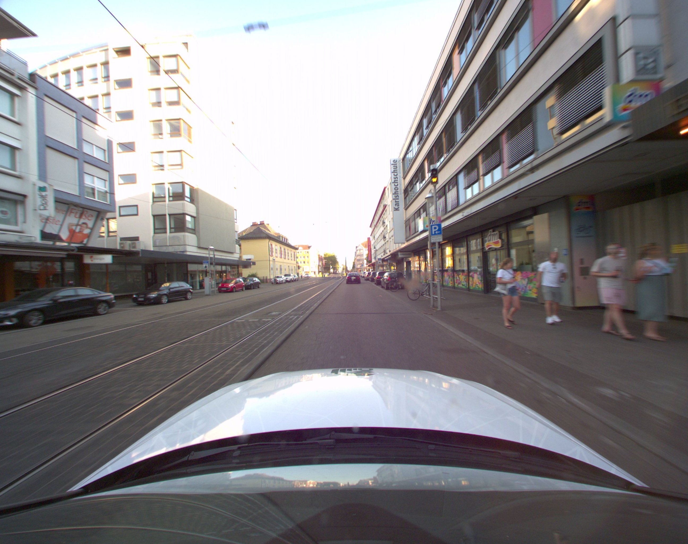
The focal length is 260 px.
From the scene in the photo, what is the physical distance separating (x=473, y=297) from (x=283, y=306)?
8.92m

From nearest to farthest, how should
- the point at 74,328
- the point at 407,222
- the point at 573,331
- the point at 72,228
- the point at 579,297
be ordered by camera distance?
the point at 573,331 < the point at 579,297 < the point at 74,328 < the point at 72,228 < the point at 407,222

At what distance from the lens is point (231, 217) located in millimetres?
35739

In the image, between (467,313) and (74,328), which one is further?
(74,328)

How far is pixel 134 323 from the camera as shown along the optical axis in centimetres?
893

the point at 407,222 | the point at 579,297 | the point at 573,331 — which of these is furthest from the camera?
the point at 407,222

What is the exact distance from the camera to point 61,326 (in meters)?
10.2

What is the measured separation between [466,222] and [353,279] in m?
21.7

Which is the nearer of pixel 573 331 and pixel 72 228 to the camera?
pixel 573 331

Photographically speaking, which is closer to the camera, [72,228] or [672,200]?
[672,200]

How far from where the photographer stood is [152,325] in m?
8.28

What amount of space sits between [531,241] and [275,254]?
51.2 m

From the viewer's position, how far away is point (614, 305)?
5.10 meters

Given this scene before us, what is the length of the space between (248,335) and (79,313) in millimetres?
10902

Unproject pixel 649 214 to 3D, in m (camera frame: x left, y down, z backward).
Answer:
(-7.45, -1.37, -6.38)

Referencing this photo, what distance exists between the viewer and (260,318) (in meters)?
8.80

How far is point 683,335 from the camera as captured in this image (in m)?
4.84

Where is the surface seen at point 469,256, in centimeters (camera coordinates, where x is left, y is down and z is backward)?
(-683, -78, -1462)

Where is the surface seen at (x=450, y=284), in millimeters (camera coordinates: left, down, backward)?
(-6870, 964, -17477)

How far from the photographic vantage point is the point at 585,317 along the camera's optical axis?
6826mm

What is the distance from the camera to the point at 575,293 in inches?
307

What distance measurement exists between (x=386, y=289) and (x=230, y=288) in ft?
51.8

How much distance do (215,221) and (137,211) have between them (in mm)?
7434
